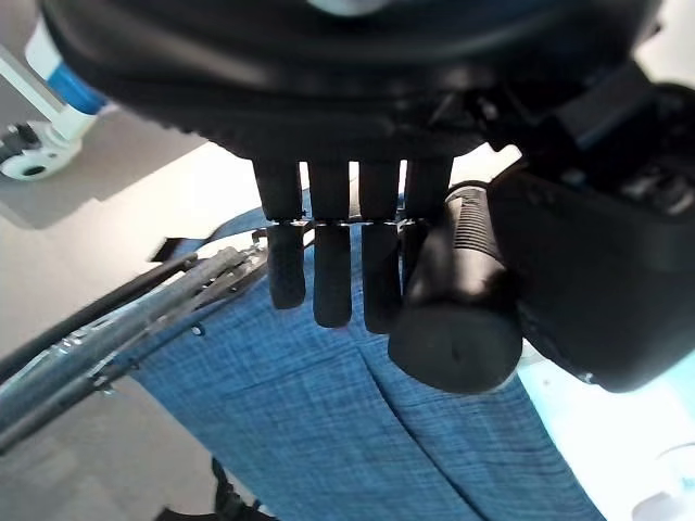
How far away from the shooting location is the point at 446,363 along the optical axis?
92 millimetres

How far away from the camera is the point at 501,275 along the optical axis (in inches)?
3.52

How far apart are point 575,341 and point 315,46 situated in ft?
0.22

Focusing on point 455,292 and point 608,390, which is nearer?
point 608,390

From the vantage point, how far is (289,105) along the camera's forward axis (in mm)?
59

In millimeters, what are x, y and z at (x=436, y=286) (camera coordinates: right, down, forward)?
(20, 4, 90)

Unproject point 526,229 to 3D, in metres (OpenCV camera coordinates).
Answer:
(0.030, -0.008, 0.061)

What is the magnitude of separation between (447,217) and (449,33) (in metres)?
0.07

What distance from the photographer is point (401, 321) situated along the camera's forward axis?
94 mm

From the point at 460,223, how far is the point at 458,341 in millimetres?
39

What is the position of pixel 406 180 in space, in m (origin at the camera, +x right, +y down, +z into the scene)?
(0.015, -0.032, 0.114)

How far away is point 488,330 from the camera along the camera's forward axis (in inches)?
3.33

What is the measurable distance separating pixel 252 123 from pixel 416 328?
0.06m

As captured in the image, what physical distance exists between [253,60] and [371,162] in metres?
0.05

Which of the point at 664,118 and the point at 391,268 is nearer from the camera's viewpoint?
the point at 664,118

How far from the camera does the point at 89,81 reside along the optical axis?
0.182 feet

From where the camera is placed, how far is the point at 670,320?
62mm

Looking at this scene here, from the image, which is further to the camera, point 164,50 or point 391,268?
point 391,268

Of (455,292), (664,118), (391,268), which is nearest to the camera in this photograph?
(664,118)

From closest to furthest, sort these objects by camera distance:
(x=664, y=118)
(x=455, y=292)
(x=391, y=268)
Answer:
(x=664, y=118) → (x=455, y=292) → (x=391, y=268)

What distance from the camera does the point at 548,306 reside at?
0.209ft

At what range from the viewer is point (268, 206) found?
0.401ft

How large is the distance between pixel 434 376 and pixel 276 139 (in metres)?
0.07
